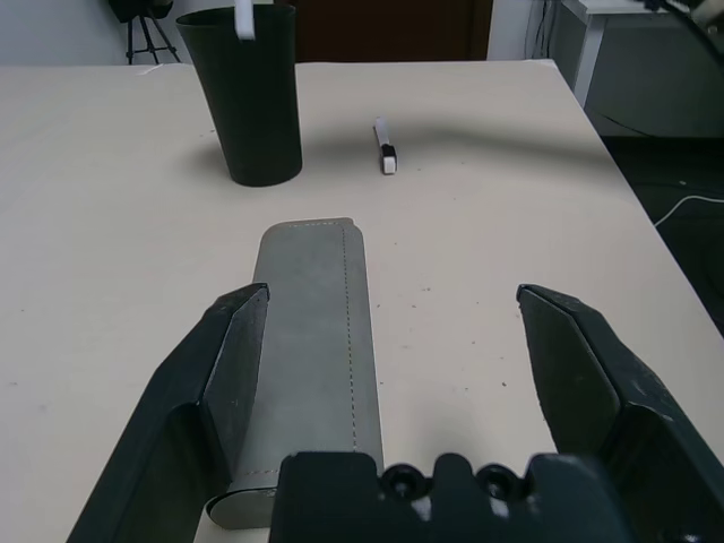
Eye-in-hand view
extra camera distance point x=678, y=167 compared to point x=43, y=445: 59.7 inches
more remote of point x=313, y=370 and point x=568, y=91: point x=568, y=91
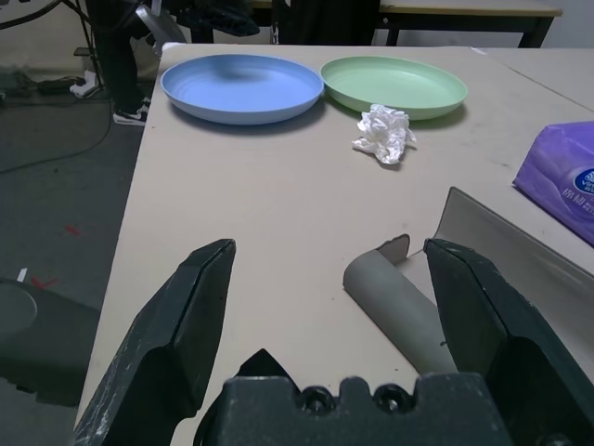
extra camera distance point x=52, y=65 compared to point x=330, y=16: 50.0 inches
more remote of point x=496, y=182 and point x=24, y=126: point x=24, y=126
